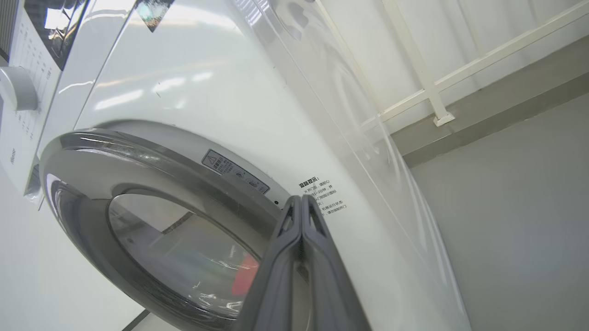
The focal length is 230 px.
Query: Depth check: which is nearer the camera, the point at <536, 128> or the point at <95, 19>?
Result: The point at <95, 19>
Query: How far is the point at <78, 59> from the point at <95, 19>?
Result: 0.053 meters
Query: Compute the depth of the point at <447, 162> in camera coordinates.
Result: 0.814 meters
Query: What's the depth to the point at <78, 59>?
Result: 0.218 meters
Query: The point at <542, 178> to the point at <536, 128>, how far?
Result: 0.228 meters
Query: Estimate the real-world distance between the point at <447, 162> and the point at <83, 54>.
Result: 0.982 meters
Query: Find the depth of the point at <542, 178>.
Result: 0.560 meters
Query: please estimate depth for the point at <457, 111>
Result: 0.886 meters
